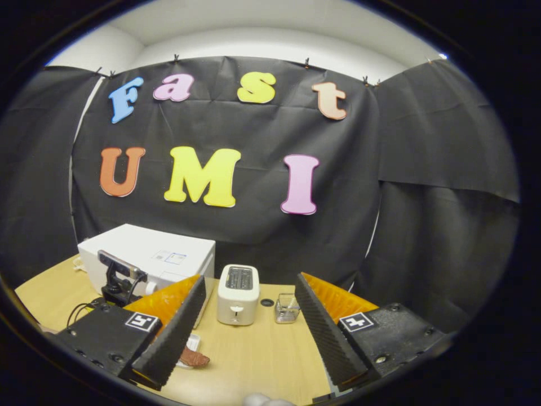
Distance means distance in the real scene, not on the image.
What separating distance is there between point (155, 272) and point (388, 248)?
0.939 meters

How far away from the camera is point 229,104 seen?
0.766 m

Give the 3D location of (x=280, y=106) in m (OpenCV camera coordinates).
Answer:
(0.071, -0.553, 0.791)

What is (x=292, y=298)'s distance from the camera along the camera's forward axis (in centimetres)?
56.4

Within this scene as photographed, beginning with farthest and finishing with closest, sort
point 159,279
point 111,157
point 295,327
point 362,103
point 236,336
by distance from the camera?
point 362,103, point 111,157, point 295,327, point 236,336, point 159,279

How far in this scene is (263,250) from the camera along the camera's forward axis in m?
0.847

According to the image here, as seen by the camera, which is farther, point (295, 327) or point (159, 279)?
point (295, 327)

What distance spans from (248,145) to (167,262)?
2.192 ft

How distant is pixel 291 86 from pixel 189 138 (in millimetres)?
631

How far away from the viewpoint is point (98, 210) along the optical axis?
0.689 m

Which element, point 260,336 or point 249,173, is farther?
point 249,173

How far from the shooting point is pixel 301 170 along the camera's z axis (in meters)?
0.823

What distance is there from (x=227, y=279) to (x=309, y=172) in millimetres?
626

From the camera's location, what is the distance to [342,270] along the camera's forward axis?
0.892m

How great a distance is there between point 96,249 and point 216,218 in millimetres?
558

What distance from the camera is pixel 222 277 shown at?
20.75 inches

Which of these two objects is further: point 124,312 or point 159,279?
point 159,279

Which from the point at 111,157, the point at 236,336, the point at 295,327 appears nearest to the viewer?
the point at 236,336

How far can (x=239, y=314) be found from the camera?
43.2 cm

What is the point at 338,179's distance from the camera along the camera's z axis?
0.843 meters

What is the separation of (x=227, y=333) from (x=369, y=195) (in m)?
0.923

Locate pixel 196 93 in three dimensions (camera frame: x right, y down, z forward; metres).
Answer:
(-0.367, -0.671, 0.735)

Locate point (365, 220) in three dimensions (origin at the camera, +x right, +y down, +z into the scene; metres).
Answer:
(0.506, 0.097, 0.855)
